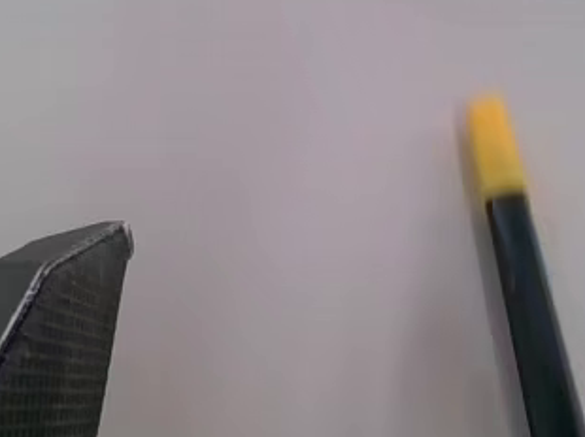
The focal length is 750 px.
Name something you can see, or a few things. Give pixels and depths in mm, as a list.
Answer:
- marker (542, 362): 159 mm

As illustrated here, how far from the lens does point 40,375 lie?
0.07 m

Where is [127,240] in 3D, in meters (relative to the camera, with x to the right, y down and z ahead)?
(-0.023, 0.003, 0.101)

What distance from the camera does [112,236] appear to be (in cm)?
9.5

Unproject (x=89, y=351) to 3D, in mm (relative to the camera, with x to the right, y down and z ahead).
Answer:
(-23, 15, 84)

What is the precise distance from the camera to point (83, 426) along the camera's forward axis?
0.08 m

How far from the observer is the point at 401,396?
0.512 feet

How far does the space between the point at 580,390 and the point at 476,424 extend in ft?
0.09

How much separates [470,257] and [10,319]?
0.13 metres

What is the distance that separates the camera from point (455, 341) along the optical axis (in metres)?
0.17

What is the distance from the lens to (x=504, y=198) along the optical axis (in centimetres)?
18.7

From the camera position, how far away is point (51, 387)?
0.07 meters

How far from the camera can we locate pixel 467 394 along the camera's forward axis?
15.9cm
